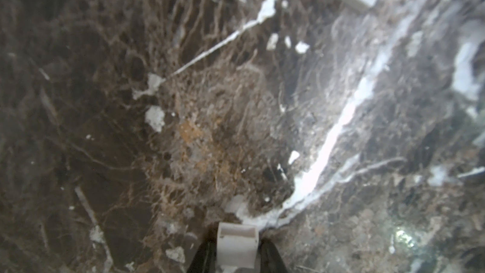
From the image, the width of the white cap is estimated at 19 millimetres.
Along the camera's viewing axis, the white cap is 93 millimetres out.
